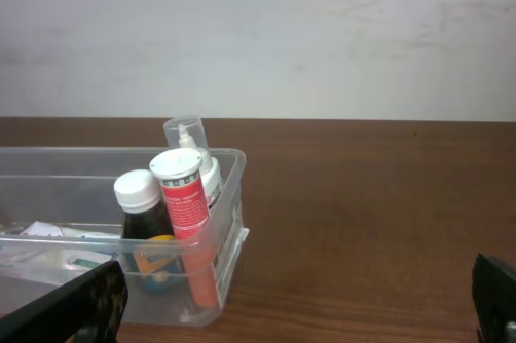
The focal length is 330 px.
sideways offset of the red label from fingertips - 2.7 in to the left
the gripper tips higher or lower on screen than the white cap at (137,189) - Lower
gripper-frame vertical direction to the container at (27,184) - Down
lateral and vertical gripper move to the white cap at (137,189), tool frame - 4.4 in to the left / 2.2 in down
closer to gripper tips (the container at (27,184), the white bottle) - The white bottle
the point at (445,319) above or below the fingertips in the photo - Below
